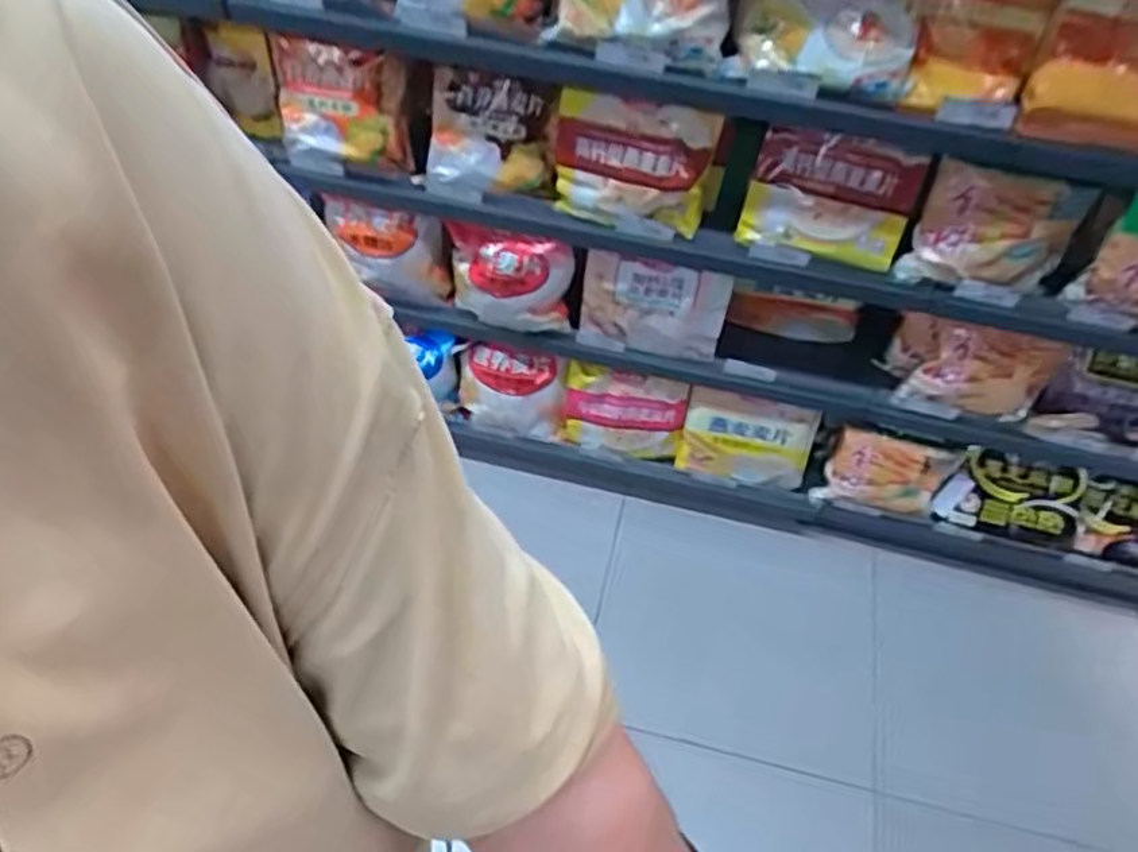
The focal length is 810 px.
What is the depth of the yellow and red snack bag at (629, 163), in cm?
137.2
